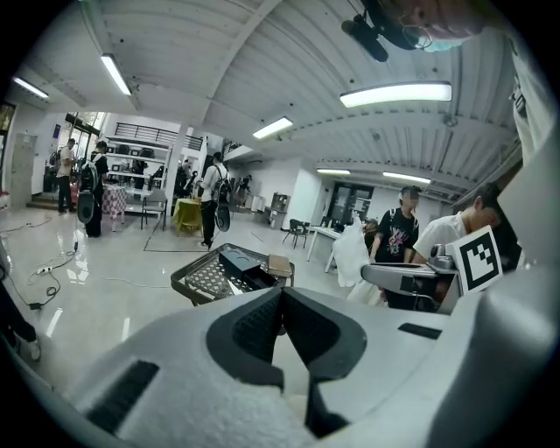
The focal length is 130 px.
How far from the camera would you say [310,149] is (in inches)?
146.47

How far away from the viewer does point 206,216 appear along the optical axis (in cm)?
204.9

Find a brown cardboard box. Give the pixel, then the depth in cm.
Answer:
[277, 264], 87.2 cm

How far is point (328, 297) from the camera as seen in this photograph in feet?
0.260

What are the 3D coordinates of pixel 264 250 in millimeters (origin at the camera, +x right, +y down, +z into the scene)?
(-328, 598, 2759)

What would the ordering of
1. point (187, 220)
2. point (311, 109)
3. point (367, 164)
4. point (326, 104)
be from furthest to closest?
1. point (367, 164)
2. point (187, 220)
3. point (311, 109)
4. point (326, 104)

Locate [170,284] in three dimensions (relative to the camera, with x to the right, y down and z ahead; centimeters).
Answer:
(-119.3, 67.7, 111.0)

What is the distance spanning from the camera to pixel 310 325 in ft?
0.218

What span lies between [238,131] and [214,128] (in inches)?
28.39

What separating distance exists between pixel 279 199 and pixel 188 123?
3831mm

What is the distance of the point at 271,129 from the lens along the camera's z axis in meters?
2.355

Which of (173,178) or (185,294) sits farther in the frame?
(173,178)

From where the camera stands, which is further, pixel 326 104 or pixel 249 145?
pixel 249 145

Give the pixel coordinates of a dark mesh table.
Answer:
[206,280]

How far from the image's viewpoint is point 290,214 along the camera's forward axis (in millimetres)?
4686

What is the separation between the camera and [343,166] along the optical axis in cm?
393.6

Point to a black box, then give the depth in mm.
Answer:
[238, 262], 728 mm

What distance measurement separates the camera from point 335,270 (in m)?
2.543

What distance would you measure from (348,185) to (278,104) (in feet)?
13.603

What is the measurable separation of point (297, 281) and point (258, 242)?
4.824 ft
